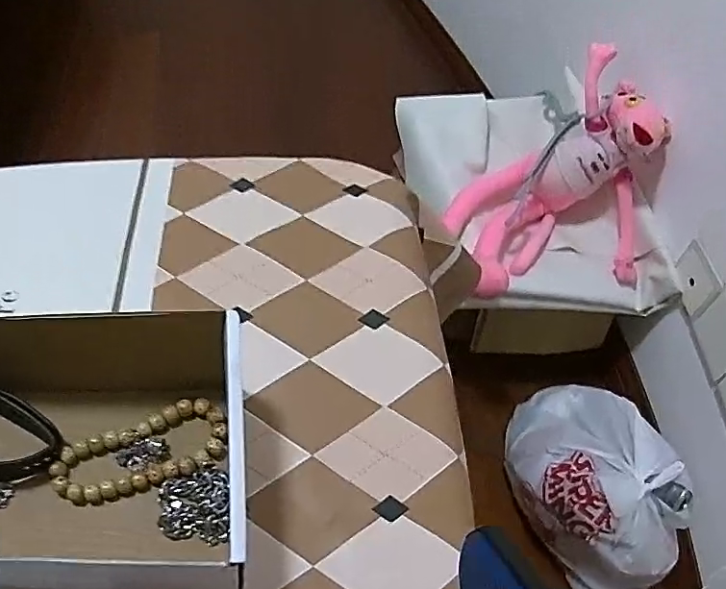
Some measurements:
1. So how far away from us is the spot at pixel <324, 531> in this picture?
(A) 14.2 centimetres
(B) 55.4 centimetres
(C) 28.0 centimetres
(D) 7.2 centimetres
(C) 28.0 centimetres
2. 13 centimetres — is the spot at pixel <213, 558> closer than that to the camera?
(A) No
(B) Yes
(A) No
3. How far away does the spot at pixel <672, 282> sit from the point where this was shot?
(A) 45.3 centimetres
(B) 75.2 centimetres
(B) 75.2 centimetres
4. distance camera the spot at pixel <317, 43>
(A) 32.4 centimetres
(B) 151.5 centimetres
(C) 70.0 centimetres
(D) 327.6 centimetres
(B) 151.5 centimetres
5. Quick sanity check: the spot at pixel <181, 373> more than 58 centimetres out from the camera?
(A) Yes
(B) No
(B) No
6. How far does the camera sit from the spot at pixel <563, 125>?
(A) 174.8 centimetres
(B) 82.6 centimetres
(B) 82.6 centimetres
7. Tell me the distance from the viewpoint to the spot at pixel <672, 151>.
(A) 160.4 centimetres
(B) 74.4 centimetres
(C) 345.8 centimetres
(B) 74.4 centimetres
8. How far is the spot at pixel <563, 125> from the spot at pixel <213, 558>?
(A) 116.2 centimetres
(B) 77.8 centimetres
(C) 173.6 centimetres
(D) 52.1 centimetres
(B) 77.8 centimetres
